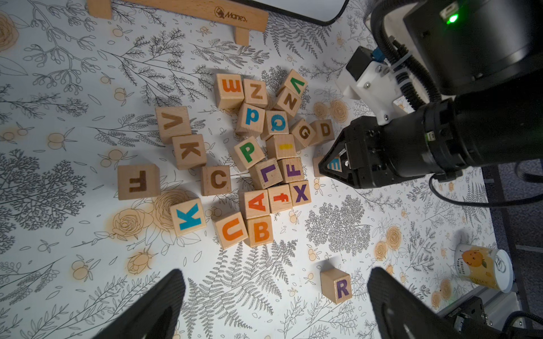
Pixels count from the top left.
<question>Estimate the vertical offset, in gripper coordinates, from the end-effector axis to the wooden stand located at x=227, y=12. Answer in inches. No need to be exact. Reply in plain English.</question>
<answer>The TCP, moving up or down in gripper coordinates to center on the wooden stand located at x=227, y=12, needs to go 5 in up.</answer>
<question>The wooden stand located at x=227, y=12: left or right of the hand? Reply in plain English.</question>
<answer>Measured against the claw, the wooden stand located at x=227, y=12 lies left.</answer>
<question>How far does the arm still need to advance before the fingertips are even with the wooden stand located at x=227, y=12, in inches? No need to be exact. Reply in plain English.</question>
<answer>Moving straight along its axis, the tool tip reaches the level of the wooden stand located at x=227, y=12 after 8 in.</answer>
